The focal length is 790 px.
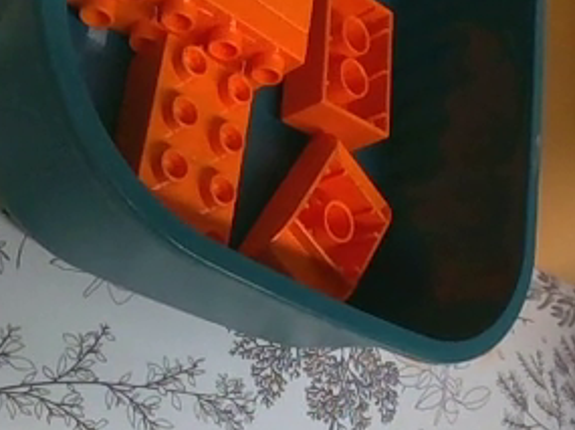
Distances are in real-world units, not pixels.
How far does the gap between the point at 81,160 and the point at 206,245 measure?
28 millimetres

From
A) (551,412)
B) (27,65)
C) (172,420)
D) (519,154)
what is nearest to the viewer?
(27,65)

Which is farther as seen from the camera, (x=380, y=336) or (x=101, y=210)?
(x=380, y=336)

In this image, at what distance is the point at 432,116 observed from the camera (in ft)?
0.94

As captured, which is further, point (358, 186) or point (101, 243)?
point (358, 186)

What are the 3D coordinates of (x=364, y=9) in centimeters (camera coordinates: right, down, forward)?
(2.5, -6.9, 27.9)

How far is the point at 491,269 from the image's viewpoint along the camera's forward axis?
0.24 m

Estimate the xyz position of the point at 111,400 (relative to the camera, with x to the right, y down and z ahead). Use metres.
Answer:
(-0.047, 0.049, 0.204)

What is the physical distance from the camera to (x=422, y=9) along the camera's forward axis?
0.31 metres

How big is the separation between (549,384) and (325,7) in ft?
0.67

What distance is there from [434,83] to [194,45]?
0.11m

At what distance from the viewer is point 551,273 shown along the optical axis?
0.35 meters

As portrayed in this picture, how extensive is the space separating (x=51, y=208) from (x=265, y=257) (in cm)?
7.8

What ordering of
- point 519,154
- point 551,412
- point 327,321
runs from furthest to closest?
point 551,412
point 519,154
point 327,321

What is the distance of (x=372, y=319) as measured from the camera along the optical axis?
181mm

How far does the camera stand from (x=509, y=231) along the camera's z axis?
24.3cm

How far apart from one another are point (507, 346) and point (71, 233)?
0.740 feet

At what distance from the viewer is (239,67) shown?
23.5 cm

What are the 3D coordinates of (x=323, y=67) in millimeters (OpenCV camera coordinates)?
(11, -45, 255)

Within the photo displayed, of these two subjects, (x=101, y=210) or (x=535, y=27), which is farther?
(x=535, y=27)

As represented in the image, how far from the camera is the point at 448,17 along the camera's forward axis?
0.991 feet

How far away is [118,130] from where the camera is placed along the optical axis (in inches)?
8.63
